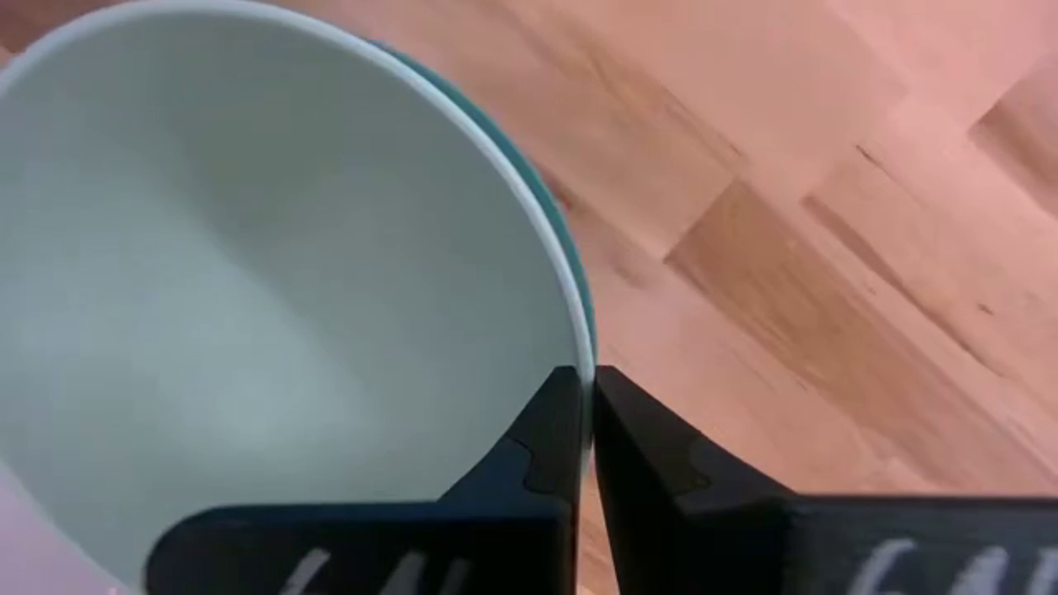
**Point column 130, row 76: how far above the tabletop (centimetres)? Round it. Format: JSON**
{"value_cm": 8}

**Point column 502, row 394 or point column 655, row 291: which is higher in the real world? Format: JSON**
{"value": "point column 502, row 394"}

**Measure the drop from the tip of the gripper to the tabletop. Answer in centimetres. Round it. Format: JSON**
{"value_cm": 9}

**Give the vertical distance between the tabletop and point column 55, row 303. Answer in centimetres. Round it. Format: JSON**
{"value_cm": 7}

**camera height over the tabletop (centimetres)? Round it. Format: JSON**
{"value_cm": 19}

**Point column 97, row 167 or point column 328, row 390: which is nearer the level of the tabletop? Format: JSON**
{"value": "point column 328, row 390"}

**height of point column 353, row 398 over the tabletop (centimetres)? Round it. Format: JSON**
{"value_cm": 5}

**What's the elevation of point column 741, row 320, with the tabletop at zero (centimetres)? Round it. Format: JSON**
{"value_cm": 0}

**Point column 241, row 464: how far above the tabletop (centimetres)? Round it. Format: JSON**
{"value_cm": 6}

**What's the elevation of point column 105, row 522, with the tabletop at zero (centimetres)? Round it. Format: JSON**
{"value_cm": 9}

